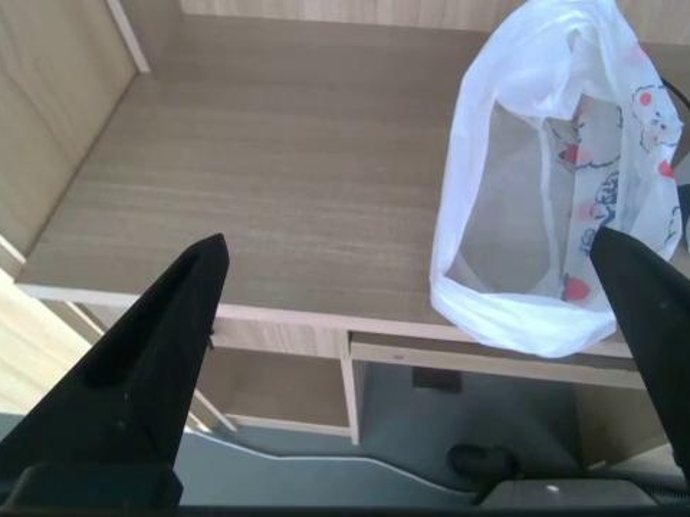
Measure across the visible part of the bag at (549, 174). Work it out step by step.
Real size ~ 19.4 cm
Edges: (447, 158), (675, 194)
Size in the image = sqrt((675 - 447)**2 + (194 - 158)**2) = 231 px
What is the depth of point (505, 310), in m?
0.343
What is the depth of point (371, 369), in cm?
112.6
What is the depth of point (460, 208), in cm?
37.6
